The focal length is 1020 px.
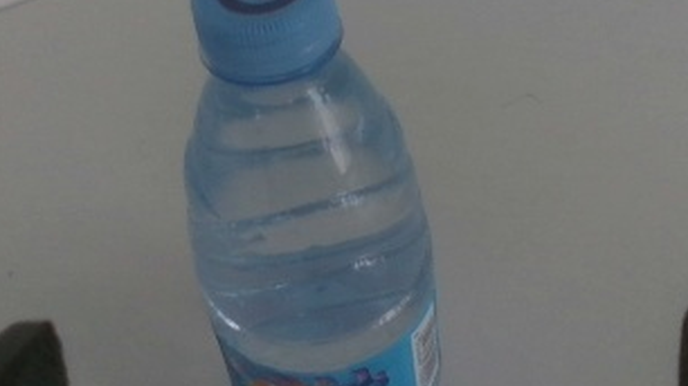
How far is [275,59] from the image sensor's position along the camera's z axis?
8.96 inches

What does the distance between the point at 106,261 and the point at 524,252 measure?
0.159 metres

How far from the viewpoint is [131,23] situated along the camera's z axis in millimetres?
513

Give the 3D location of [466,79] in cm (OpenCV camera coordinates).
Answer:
(5.4, -5.0, 44.9)

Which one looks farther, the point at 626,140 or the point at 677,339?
the point at 626,140

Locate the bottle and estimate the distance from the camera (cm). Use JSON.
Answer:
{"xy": [313, 234], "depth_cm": 25.4}

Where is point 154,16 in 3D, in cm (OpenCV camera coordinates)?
(-9.7, -9.0, 51.4)

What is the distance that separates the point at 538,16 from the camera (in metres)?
0.474

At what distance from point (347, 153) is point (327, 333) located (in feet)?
0.171

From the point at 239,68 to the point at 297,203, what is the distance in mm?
39

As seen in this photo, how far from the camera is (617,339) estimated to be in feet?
1.127

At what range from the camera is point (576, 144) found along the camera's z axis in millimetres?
411

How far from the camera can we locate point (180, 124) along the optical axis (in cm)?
45.0

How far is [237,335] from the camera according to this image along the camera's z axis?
0.922 feet

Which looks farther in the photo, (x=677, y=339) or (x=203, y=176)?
(x=677, y=339)

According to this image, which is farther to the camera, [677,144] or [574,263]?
[677,144]

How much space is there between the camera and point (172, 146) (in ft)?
1.443

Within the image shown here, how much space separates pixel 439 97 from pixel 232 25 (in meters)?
0.230
